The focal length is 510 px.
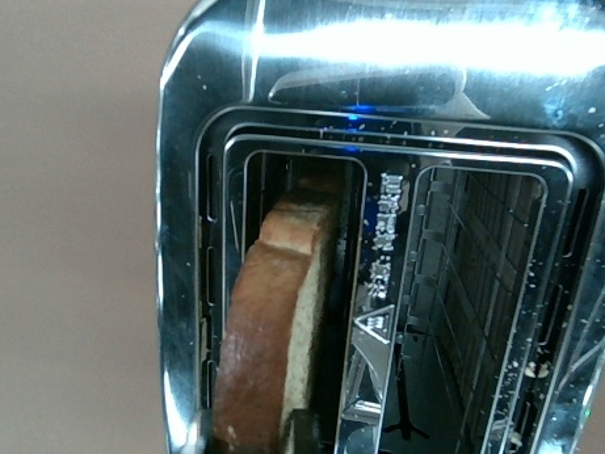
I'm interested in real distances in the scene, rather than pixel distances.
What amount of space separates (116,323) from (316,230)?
29.4 centimetres

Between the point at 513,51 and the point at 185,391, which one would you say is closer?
the point at 513,51

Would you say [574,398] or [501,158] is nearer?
[501,158]

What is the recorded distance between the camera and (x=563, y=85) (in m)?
0.136

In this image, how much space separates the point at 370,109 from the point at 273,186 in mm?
41

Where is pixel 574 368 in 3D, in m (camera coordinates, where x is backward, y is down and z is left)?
(-0.164, 0.045, -0.087)

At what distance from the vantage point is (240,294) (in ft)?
0.460

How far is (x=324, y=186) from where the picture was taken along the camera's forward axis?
0.551ft

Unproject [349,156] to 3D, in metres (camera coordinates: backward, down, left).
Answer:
(-0.149, -0.020, -0.014)

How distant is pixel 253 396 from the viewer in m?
0.136

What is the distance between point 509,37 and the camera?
13.4 cm

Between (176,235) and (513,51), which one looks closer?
(513,51)

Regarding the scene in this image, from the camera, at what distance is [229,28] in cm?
14.2

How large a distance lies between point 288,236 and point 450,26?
72 mm

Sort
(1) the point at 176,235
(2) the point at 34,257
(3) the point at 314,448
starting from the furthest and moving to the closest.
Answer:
(2) the point at 34,257
(1) the point at 176,235
(3) the point at 314,448

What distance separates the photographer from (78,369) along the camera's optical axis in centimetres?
41.3

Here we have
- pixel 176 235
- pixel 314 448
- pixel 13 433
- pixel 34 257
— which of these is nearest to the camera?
pixel 314 448

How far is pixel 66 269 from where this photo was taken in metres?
0.383

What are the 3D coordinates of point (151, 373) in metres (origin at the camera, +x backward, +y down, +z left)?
(-0.405, 0.119, 0.123)

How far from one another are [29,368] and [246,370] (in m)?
0.365

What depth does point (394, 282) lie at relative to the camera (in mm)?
160

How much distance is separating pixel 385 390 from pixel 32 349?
352mm

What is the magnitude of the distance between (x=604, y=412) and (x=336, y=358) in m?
0.298
